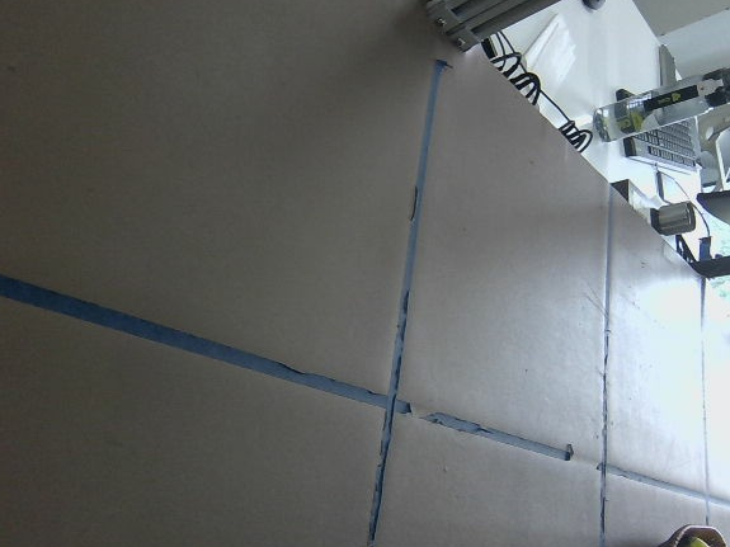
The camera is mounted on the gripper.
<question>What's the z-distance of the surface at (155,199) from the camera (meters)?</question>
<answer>0.353 m</answer>
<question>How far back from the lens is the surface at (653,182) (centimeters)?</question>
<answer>130.5 cm</answer>
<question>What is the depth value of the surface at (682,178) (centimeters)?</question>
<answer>145.6 cm</answer>
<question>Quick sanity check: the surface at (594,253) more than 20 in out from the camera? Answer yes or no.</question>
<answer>yes</answer>
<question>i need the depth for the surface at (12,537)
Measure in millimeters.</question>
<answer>275 mm</answer>
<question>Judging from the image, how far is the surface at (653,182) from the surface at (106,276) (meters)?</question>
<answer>1.268 m</answer>
